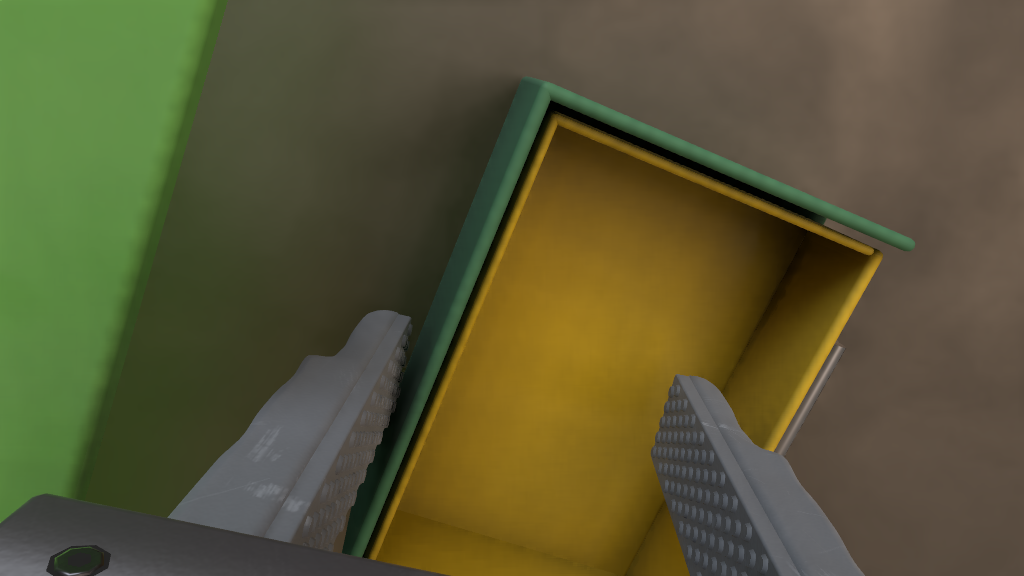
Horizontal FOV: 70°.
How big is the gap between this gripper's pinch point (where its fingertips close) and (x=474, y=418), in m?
0.025

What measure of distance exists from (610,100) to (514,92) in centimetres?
2.4

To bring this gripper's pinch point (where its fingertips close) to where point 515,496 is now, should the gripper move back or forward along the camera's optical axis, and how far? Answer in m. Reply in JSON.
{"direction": "forward", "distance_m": 0.025}

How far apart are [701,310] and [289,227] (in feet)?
0.362

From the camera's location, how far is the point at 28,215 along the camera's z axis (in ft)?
0.316

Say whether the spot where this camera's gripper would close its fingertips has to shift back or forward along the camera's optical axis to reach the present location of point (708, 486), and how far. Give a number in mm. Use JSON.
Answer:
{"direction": "back", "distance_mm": 42}

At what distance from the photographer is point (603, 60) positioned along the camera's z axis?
0.590 feet

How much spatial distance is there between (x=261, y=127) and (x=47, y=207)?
8.6cm

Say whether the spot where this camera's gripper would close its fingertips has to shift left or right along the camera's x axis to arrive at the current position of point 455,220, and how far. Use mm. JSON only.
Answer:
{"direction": "left", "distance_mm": 20}

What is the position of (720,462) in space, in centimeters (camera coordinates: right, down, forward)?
(4.0, 3.3, 13.8)

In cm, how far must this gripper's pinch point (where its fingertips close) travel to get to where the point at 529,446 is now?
2.8

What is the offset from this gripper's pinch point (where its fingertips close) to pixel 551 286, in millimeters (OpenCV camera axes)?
(5, -26, 6)

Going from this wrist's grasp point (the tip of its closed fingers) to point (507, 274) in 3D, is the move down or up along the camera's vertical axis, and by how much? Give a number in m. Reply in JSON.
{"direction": "up", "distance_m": 0.029}

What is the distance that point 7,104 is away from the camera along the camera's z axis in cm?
9.2

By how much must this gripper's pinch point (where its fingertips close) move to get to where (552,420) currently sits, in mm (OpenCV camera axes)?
(6, 12, 18)

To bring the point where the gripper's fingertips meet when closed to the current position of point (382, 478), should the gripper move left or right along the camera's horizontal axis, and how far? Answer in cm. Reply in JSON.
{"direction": "left", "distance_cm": 3.5}

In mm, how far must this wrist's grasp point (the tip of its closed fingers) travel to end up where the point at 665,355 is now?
40

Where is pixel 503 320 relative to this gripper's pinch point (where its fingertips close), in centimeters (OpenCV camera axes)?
(-0.8, -1.7, 0.8)

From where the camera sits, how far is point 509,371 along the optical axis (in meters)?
0.197

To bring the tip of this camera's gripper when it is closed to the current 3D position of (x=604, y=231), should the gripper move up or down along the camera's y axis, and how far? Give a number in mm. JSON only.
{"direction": "up", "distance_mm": 40}
